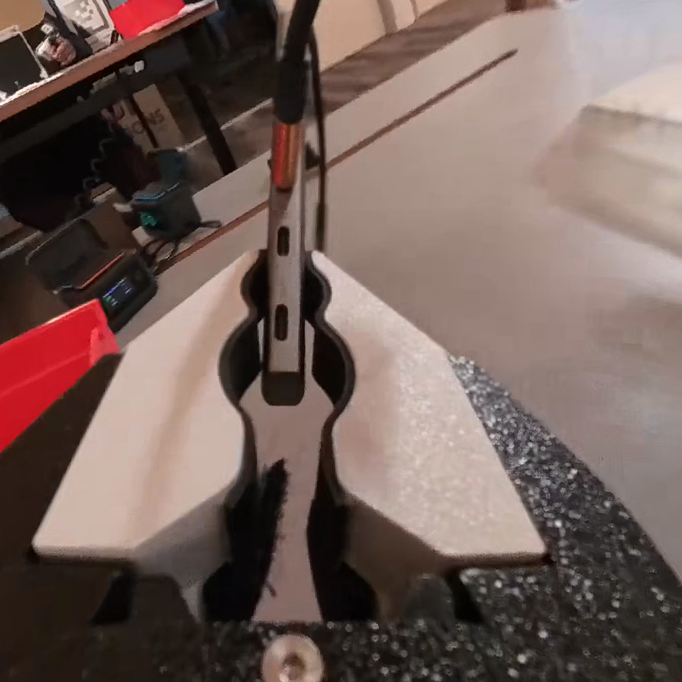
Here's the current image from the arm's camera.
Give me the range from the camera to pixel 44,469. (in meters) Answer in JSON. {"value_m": 0.07}
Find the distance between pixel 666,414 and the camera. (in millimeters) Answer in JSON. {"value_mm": 246}
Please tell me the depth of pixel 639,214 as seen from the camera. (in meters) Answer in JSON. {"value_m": 0.36}
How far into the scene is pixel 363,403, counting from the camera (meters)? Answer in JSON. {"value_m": 0.09}
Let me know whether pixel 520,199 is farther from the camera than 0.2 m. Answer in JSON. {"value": true}
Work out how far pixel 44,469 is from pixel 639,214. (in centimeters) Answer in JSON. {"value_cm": 38}
